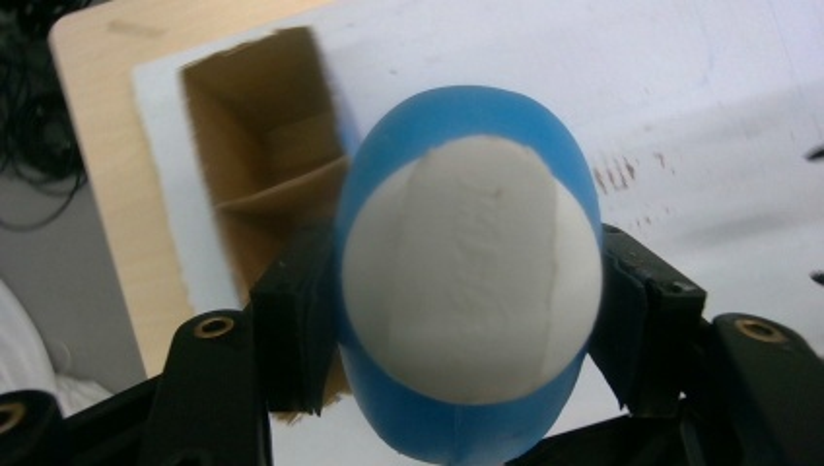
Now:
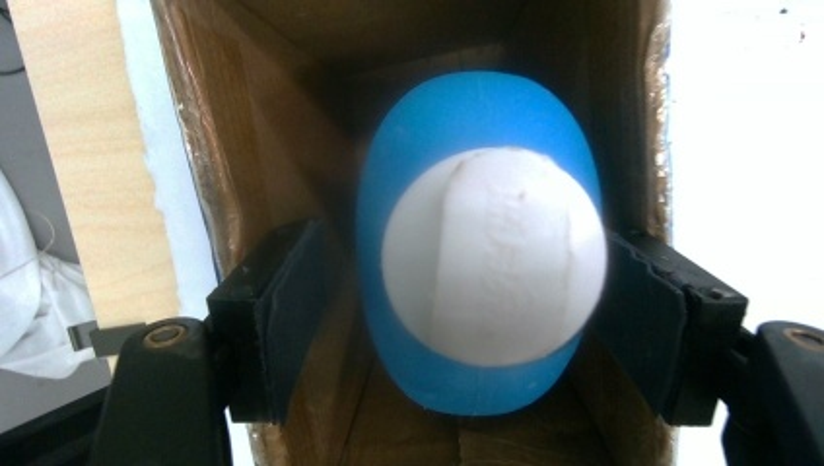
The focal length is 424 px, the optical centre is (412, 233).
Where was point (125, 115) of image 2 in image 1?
[168, 251]
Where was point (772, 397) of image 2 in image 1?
on the gripper
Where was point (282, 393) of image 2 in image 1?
on the gripper
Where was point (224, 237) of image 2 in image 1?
[243, 294]
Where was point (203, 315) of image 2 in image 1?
hidden
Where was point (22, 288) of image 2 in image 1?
hidden
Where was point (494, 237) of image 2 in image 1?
moved
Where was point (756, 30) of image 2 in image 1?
hidden
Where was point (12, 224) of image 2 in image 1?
[33, 353]
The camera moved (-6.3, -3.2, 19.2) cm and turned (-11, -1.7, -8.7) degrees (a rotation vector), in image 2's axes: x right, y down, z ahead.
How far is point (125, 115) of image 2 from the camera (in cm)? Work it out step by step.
Same point in image 1: (168, 251)
Lens distortion: small
Corrected for the turn = (168, 251) rotated by (11, 1.7, 8.7) degrees = (186, 133)
Parallax in x = 186 − 125 = 61 px
Pixels from centre = 186 − 412 = -226 px
Depth = (focal length × move right − pixels from centre × move ahead) ÷ parallax = (424 × (-6.3) − (-226) × 19.2) ÷ 61 = (-2671.2 − (-4339.2)) ÷ 61 = 1668 ÷ 61 = 27.3 cm
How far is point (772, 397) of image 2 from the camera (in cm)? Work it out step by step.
Same point in image 1: it moves with the camera, so can't triangulate
Depth by eye ≈ 5.7 cm
